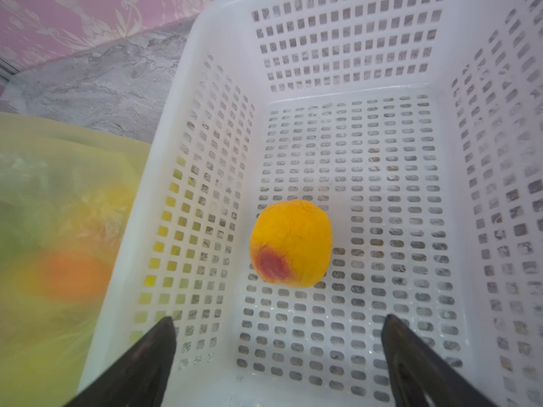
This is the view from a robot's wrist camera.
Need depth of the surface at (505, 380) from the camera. Approximately 14.7 cm
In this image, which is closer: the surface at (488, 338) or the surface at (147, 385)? The surface at (147, 385)
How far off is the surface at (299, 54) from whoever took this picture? Approximately 23.4 cm
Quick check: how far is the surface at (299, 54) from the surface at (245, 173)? Approximately 13.0 cm
